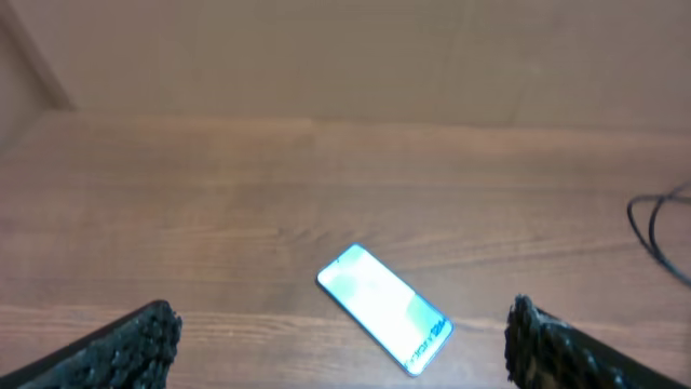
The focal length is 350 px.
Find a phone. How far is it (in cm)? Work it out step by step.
Position in the image: (406, 324)
Endpoints: (338, 256), (435, 353)
Size in pixels = sqrt((435 - 338)^2 + (353 - 256)^2) = 137 px
True size: about 15.8 cm
Depth = focal length * true size / size in pixels = 350 * 15.8 / 137 = 40.4 cm
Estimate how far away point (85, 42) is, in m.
0.564
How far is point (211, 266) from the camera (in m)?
0.447
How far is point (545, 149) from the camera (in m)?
0.613
